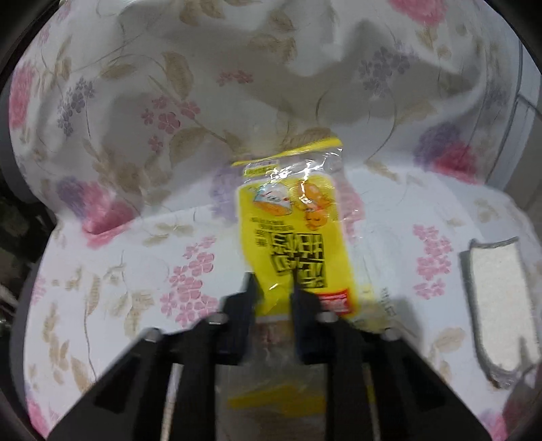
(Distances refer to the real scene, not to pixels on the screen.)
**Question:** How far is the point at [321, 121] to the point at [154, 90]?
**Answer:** 157 millimeters

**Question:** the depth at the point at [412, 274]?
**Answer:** 125 millimeters

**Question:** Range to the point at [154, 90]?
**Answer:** 126 millimeters

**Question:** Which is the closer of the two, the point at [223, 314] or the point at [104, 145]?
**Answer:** The point at [223, 314]

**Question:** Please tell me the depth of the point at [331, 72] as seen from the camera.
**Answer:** 138 millimeters

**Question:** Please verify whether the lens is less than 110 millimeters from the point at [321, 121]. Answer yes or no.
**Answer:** No

